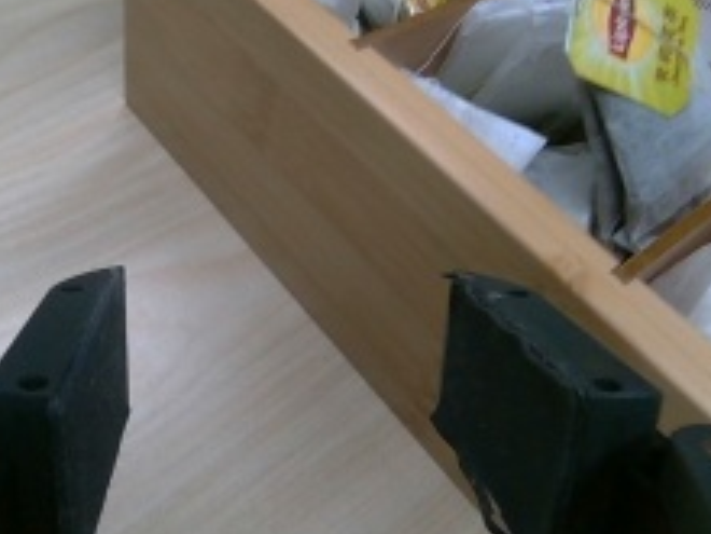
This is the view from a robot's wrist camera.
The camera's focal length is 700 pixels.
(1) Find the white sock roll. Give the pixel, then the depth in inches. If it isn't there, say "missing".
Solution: missing
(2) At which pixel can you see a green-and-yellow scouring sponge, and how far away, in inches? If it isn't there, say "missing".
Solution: missing
